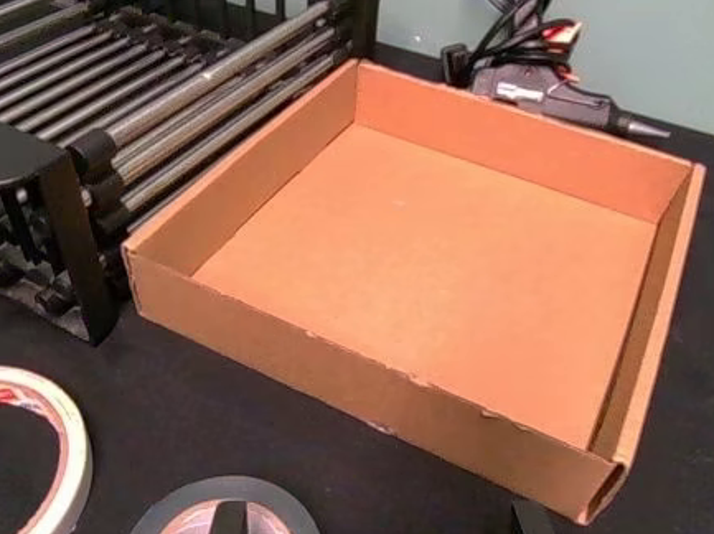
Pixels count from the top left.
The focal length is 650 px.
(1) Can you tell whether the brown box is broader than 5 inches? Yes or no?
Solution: Yes
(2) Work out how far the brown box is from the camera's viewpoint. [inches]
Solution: About 12.5 inches
